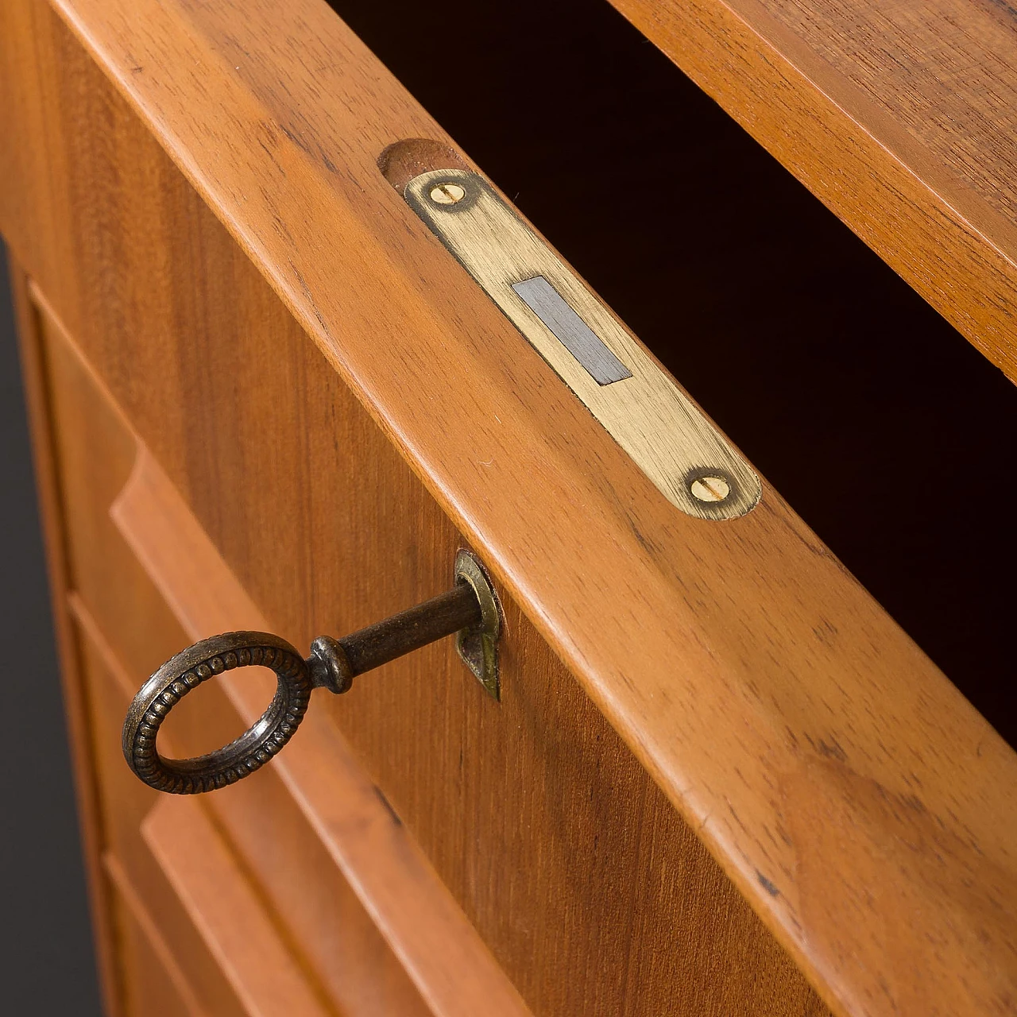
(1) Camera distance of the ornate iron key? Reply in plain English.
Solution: Looking through the camera, the ornate iron key is about 24.2 cm away.
